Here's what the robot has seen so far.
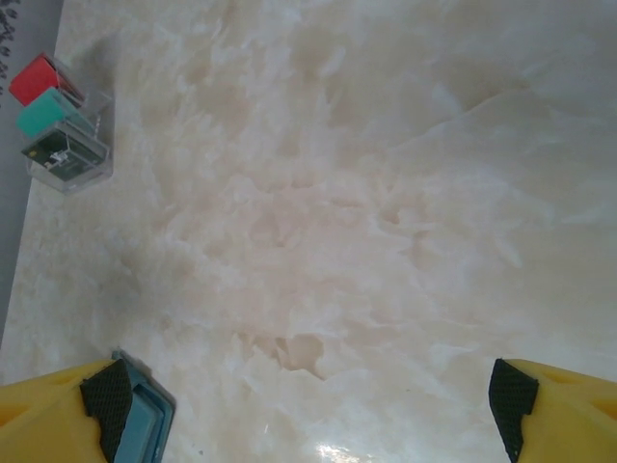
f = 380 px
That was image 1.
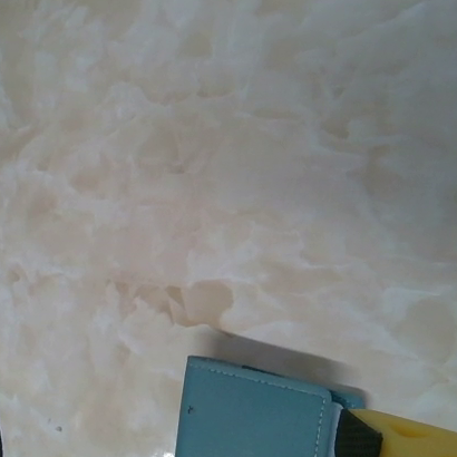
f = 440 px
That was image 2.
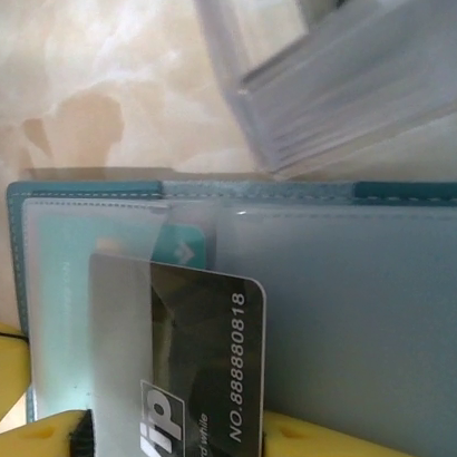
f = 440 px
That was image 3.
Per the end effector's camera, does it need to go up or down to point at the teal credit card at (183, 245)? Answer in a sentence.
In my own camera frame, to point at the teal credit card at (183, 245) I have to go up.
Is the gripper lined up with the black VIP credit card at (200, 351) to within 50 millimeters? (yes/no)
yes
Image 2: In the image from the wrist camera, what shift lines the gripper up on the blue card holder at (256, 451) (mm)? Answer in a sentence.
Aligning the claw with the blue card holder at (256, 451) in the gripper's own frame takes 40 millimeters right and 87 millimeters down.
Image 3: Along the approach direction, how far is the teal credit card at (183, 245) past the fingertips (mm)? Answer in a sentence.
Projected onto the approach axis, the distance from the fingertips to the teal credit card at (183, 245) comes to 20 millimeters.
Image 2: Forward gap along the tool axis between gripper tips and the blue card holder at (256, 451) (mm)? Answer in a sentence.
Along where the gripper points, the separation between its tips and the blue card holder at (256, 451) is 70 millimeters.
